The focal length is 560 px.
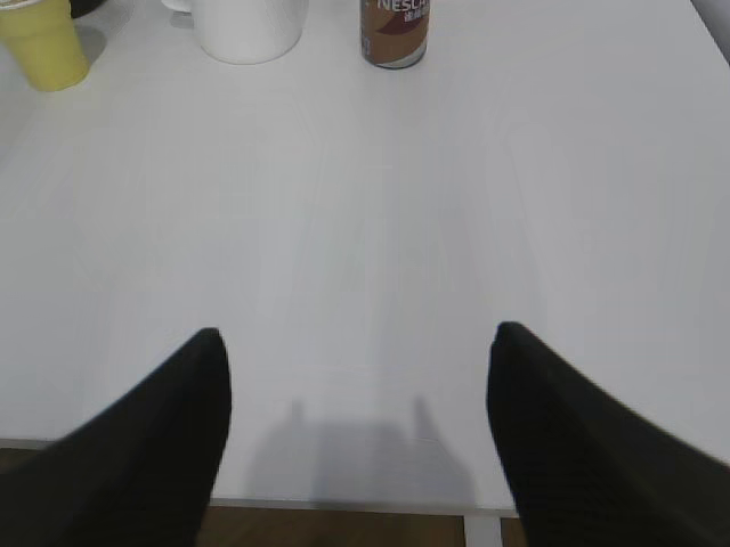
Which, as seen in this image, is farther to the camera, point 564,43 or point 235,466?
point 564,43

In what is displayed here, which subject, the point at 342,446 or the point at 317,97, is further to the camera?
the point at 317,97

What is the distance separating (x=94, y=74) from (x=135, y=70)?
0.103ft

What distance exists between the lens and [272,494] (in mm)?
260

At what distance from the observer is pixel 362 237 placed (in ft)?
1.122

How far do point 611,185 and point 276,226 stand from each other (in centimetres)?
21.6

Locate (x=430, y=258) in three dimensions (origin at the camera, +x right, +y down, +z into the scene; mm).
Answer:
(38, 3, 332)

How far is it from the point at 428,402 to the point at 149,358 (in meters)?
0.148

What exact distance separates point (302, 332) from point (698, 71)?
35.8 centimetres

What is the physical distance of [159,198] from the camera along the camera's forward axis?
14.33 inches

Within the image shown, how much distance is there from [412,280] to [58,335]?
19.7cm

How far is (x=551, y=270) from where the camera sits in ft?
1.070

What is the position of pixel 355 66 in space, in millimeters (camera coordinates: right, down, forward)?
(-10, -146, 440)

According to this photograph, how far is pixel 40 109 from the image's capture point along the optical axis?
0.417 m

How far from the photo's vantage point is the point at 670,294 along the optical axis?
31.6 centimetres

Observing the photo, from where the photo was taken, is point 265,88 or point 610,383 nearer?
point 610,383

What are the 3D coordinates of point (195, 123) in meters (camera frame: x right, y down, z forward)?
(-0.124, -0.093, 0.405)

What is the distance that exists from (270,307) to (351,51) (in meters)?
0.239

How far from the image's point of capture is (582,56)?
439mm

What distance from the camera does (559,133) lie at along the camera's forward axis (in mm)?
391

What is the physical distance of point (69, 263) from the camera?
33.5 cm
